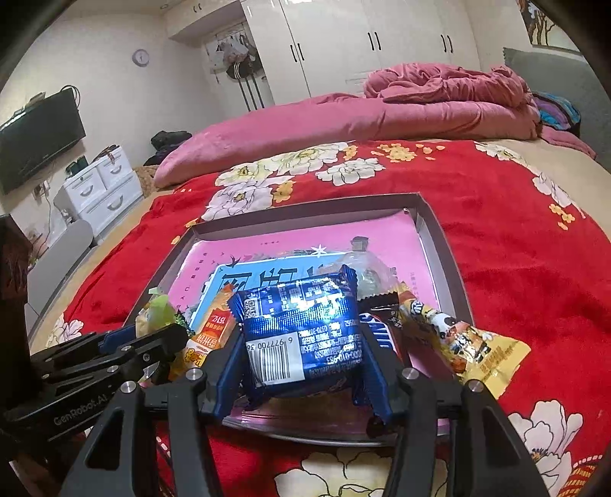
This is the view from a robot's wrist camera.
> A curtain drawn across the picture starting from the left side would cover which first, the blue packet at x=302, y=338 or the yellow packet at x=488, y=358?
the blue packet
> To stop the yellow packet at x=488, y=358 from being pushed sideways into the blue packet at x=302, y=338, which side of the yellow packet at x=488, y=358 should a stopper go on, left or right, as the camera sees it?
left
